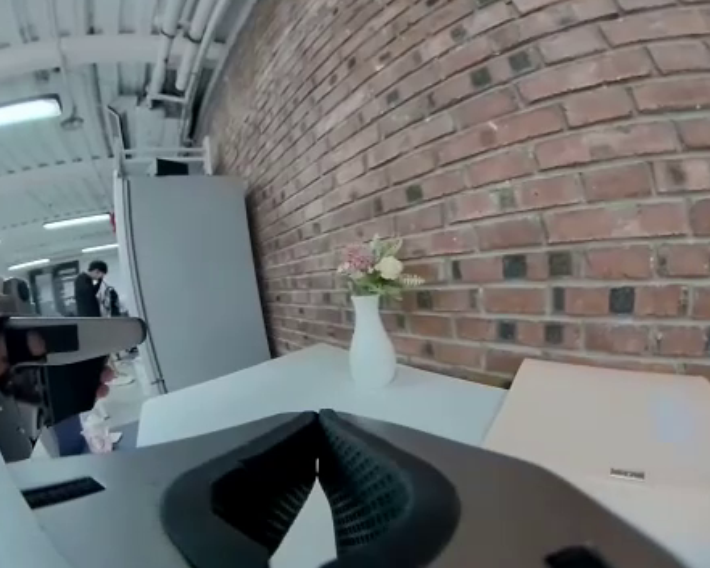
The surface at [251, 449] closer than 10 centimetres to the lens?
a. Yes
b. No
a. Yes
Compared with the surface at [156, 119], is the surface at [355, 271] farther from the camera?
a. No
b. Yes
a. No
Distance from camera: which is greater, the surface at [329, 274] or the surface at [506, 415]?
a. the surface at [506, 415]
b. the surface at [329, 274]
b. the surface at [329, 274]
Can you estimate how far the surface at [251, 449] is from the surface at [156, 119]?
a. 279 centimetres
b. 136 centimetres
a. 279 centimetres
